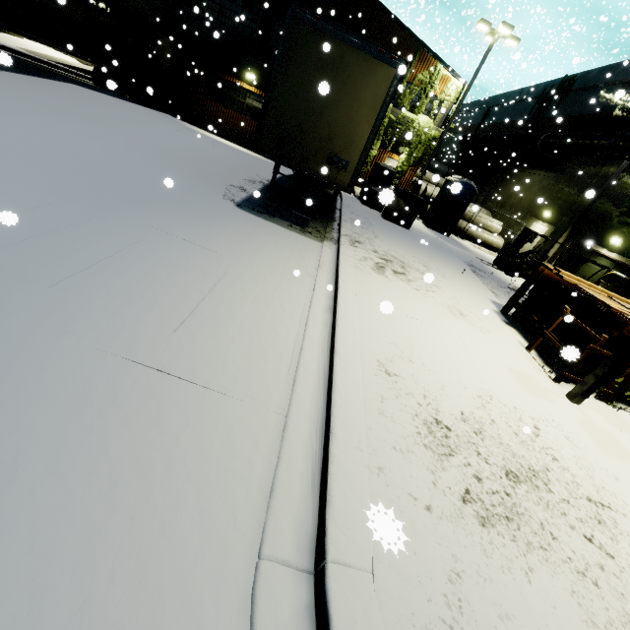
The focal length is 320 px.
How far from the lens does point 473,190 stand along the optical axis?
16875 millimetres

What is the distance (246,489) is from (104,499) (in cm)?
96

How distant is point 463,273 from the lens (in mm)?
11000

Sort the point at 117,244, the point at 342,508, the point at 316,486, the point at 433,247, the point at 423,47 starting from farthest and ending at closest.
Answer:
1. the point at 423,47
2. the point at 433,247
3. the point at 117,244
4. the point at 316,486
5. the point at 342,508

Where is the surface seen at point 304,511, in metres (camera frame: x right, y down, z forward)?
(-0.08, 1.53, 2.46)

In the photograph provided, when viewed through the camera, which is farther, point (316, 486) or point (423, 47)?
point (423, 47)

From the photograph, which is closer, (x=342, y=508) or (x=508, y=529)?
(x=342, y=508)

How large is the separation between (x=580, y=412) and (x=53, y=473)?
280 inches

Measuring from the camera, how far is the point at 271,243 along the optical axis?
7039 millimetres

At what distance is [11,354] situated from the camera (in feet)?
8.73

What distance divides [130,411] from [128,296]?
1.71m

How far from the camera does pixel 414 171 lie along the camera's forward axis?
21.3m

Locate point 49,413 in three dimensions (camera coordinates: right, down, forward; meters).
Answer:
(-2.02, 0.75, 2.40)

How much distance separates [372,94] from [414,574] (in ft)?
26.8

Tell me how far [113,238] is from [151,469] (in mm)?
3757

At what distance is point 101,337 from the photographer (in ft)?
10.4

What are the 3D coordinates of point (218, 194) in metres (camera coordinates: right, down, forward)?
(-2.61, -3.24, 8.48)

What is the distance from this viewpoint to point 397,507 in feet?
8.46

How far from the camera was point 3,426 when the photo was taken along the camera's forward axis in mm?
2217

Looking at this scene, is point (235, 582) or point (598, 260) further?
point (598, 260)

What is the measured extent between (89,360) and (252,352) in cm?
162

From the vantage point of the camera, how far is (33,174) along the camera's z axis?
543 cm

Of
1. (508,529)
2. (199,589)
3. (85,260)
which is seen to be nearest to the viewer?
(199,589)
